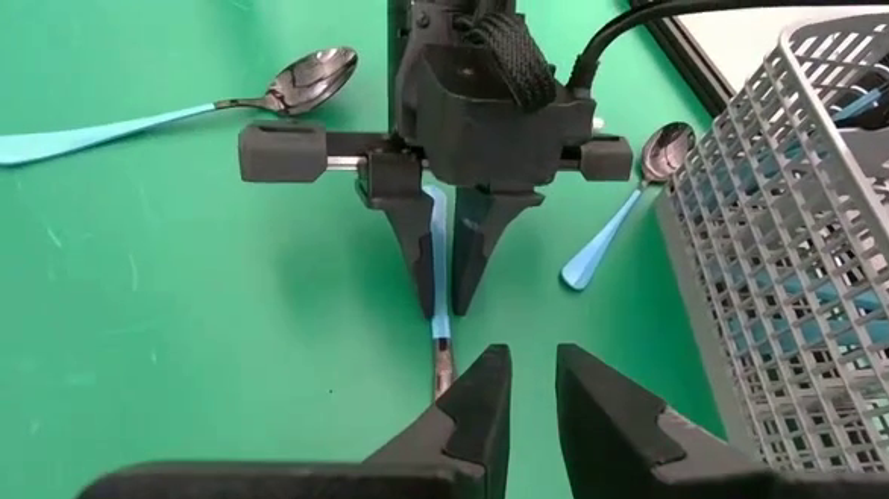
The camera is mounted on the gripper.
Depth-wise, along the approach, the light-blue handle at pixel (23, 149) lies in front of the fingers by 6.7 inches.
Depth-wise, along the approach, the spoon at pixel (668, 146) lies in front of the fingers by 10.6 inches.
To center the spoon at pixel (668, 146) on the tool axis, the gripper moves 4.7 inches to the right and 0.7 inches up.
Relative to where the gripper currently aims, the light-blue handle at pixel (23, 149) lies 10.2 inches to the left and 1.1 inches up.
